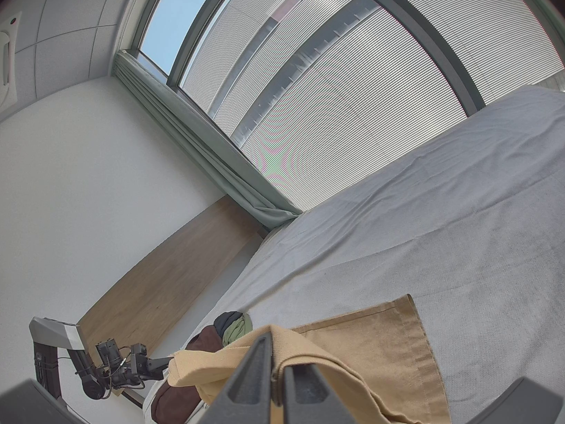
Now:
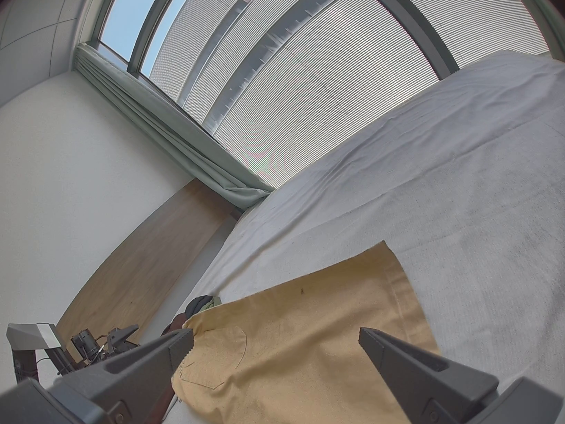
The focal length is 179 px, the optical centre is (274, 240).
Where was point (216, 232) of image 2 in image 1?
[243, 248]
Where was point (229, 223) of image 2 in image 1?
[255, 241]
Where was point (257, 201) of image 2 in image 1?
[285, 222]
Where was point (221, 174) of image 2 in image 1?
[252, 194]
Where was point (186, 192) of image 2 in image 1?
[217, 207]
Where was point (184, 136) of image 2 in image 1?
[219, 154]
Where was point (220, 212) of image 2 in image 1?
[248, 229]
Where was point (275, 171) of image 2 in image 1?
[304, 195]
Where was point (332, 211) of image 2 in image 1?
[363, 249]
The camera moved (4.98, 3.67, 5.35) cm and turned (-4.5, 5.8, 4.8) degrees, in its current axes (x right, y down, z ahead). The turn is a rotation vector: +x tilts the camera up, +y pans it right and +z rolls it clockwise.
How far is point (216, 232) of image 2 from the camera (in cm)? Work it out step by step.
Same point in image 1: (243, 248)
Lens distortion: small
Without the rotation = (243, 248) rotated by (4.5, -5.8, -4.8) degrees = (224, 237)
Shift in x = 224 − 216 = 8 px, too small to triangulate
Depth by eye ≈ 124.1 cm
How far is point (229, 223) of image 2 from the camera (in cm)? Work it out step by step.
Same point in image 1: (255, 241)
Lens distortion: small
Without the rotation = (255, 241) rotated by (4.5, -5.8, -4.8) degrees = (236, 229)
Shift in x = 236 − 229 = 7 px, too small to triangulate
Depth by eye ≈ 134.5 cm
